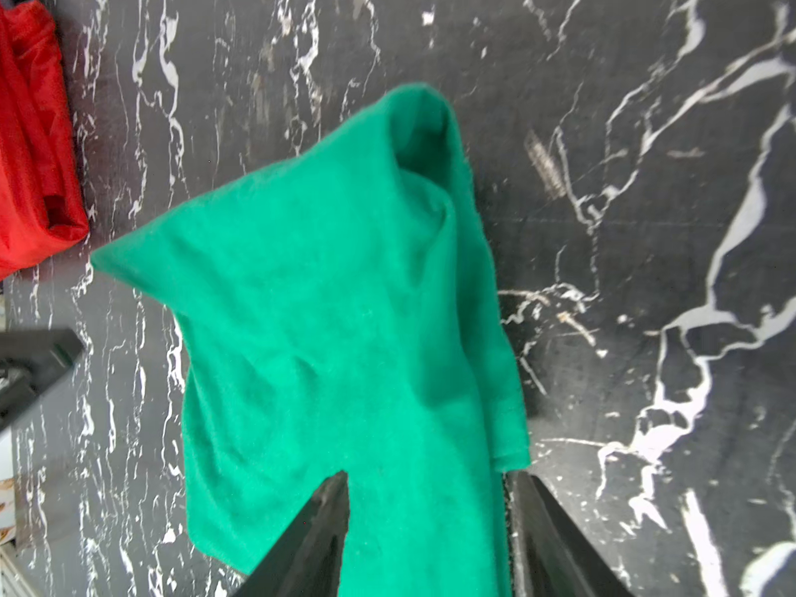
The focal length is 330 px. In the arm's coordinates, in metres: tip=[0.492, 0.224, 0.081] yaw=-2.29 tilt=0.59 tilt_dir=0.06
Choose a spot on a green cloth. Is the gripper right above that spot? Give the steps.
Green cloth: pixel (345, 378)
Where the gripper would land: (480, 432)
Error right in the picture ≈ -0.074 m
Error up in the picture ≈ 0.010 m
Picture right, in the arm's axes = (cos(yaw), sin(yaw)) = (cos(-2.29), sin(-2.29)) = (-0.659, -0.752)
Picture up, in the arm's axes = (-sin(yaw), cos(yaw)) = (0.752, -0.659)
Move = error right × picture right + error up × picture up = -0.074 × (-0.659, -0.752) + 0.010 × (0.752, -0.659) = (0.056, 0.049) m
Goal = tip + move = (0.492, 0.224) + (0.056, 0.049) = (0.548, 0.273) m
Distance to move = √(0.056² + 0.049²) = 0.074 m
Lined up (within 0.02 m)? 0.074 ≥ 0.02, so no
